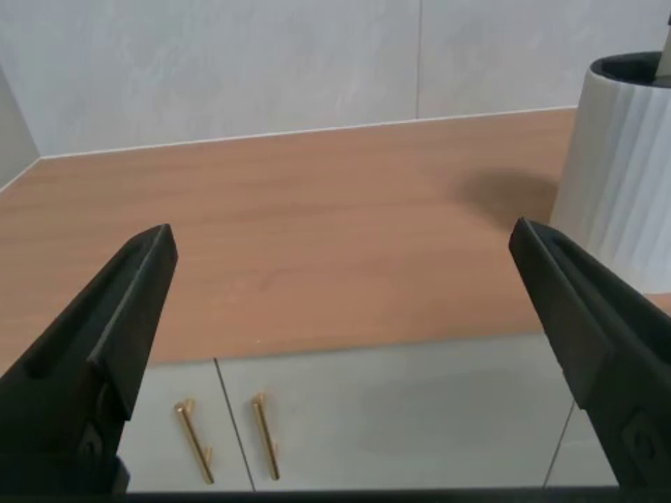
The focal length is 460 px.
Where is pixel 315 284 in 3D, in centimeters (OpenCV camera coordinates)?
(-2.3, 3.6, 49.3)

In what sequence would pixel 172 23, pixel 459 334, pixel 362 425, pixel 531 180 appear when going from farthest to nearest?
1. pixel 172 23
2. pixel 531 180
3. pixel 362 425
4. pixel 459 334

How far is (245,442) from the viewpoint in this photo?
1.755 ft

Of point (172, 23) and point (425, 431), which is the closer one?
point (425, 431)

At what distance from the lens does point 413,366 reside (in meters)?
0.471

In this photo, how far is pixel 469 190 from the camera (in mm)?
652

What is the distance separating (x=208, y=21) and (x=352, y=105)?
0.985ft

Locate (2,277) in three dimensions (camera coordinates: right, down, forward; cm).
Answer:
(-41.3, 3.2, 54.0)

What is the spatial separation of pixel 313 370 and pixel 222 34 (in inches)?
25.12

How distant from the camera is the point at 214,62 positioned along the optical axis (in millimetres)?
828

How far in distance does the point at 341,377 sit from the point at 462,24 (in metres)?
0.688

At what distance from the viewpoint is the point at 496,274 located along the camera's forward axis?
19.26 inches

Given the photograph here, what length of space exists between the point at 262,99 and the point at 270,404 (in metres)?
0.601

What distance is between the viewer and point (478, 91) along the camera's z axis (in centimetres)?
90.9

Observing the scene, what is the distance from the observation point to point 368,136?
868 mm

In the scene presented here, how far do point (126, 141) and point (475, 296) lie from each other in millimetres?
752

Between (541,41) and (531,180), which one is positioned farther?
(541,41)

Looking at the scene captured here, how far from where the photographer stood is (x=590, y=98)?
0.424 meters

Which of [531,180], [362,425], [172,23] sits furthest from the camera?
[172,23]

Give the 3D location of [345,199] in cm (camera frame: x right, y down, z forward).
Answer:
(1.3, -7.4, 65.4)

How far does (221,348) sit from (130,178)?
481 mm

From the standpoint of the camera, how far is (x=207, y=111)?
876 millimetres

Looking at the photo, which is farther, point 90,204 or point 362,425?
point 90,204
